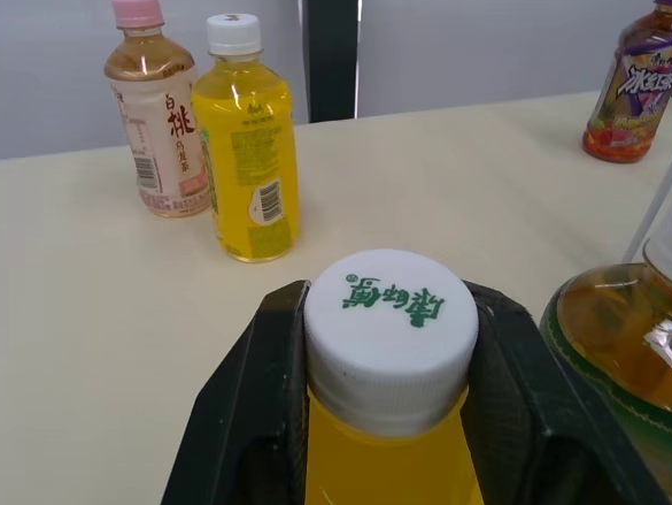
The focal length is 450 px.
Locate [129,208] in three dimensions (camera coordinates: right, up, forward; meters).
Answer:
(-0.176, 0.037, 0.386)

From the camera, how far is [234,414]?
6.1 centimetres

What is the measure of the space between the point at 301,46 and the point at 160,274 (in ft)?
1.484

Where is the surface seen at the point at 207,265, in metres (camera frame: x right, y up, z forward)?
(-0.093, -0.009, 0.329)

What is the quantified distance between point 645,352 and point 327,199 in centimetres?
30.3

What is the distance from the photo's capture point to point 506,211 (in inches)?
15.06

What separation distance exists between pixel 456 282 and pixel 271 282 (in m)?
0.240

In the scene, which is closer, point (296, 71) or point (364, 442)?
point (364, 442)

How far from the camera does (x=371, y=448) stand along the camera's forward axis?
85 mm

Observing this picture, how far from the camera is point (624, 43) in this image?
403 millimetres

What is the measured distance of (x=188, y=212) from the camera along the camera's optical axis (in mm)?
370

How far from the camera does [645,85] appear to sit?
40.5 cm

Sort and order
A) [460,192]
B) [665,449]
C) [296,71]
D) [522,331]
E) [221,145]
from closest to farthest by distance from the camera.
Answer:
1. [522,331]
2. [665,449]
3. [221,145]
4. [460,192]
5. [296,71]

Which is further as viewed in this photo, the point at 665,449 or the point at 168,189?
the point at 168,189

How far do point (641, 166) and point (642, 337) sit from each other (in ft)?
1.356

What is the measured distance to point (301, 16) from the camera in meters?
0.612

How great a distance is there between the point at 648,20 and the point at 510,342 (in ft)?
1.533

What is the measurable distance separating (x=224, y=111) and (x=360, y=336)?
21.8cm

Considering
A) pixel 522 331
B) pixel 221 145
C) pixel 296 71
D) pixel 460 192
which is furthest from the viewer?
pixel 296 71

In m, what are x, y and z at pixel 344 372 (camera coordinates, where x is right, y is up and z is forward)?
(0.001, -0.019, 0.074)

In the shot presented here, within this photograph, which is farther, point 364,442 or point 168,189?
point 168,189

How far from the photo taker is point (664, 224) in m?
0.110

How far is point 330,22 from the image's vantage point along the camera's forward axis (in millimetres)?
587
